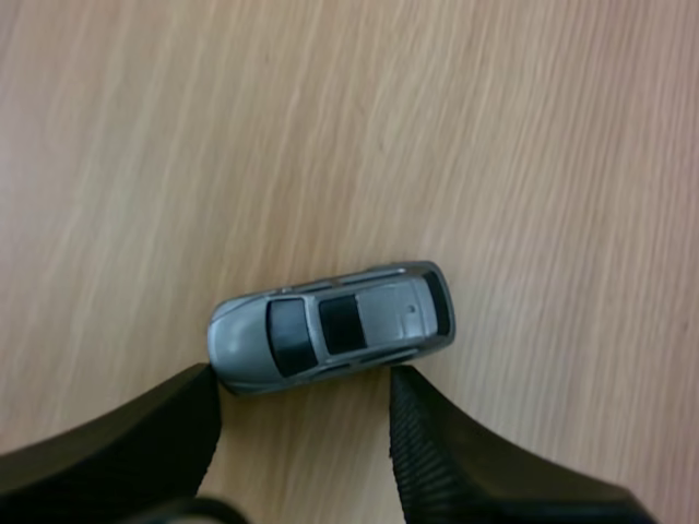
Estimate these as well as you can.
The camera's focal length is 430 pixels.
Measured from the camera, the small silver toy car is 11cm away.
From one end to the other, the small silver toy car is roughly 7cm.
